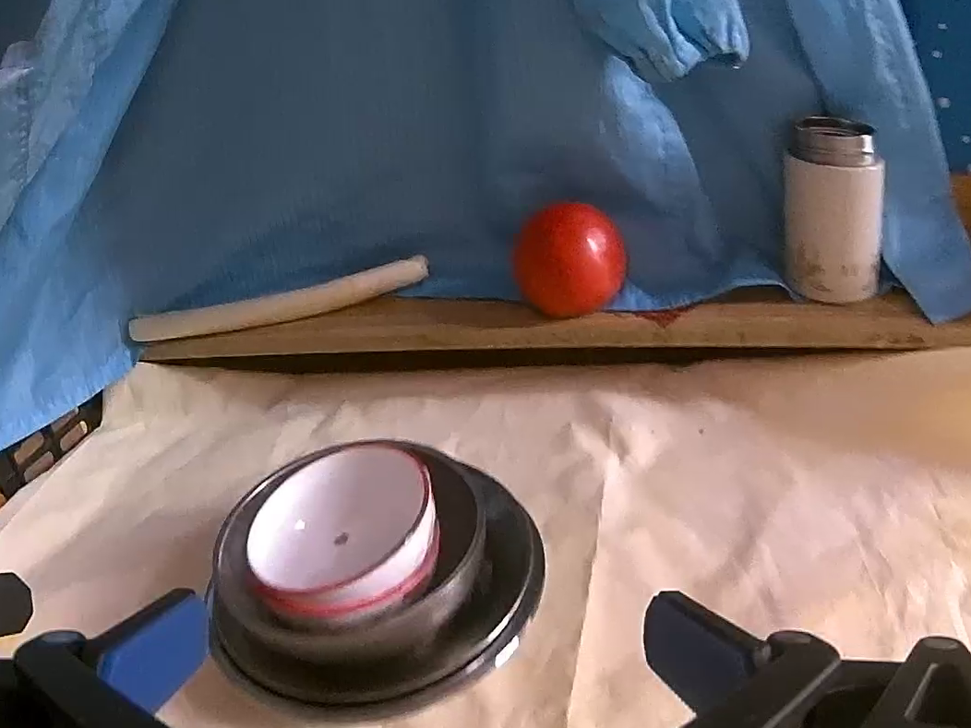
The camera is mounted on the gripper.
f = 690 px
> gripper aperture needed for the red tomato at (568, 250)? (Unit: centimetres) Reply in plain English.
To grasp the red tomato at (568, 250), the gripper must open about 6.9 cm.
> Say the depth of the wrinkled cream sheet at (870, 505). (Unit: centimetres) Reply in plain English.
Seen from the camera, the wrinkled cream sheet at (870, 505) lies at a depth of 31.8 cm.
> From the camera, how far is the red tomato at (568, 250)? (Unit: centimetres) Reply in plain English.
Looking through the camera, the red tomato at (568, 250) is about 38.9 cm away.
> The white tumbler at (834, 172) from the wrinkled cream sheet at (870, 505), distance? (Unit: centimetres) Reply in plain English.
Straight-line distance, the white tumbler at (834, 172) to the wrinkled cream sheet at (870, 505): 19.1 cm.
